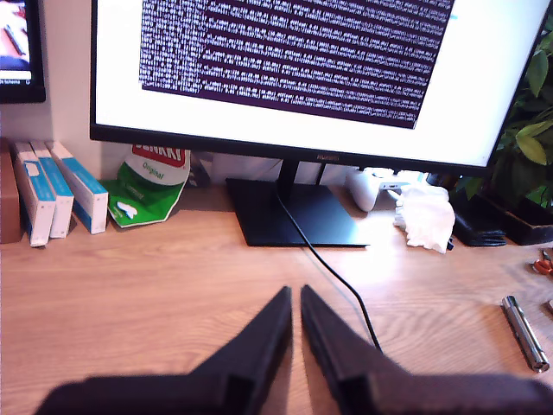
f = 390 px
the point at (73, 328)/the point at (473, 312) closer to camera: The point at (73, 328).
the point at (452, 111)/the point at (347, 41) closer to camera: The point at (347, 41).
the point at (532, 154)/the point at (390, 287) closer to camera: The point at (390, 287).
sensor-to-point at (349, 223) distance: 0.610 m.
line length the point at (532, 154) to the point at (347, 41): 0.368 m.
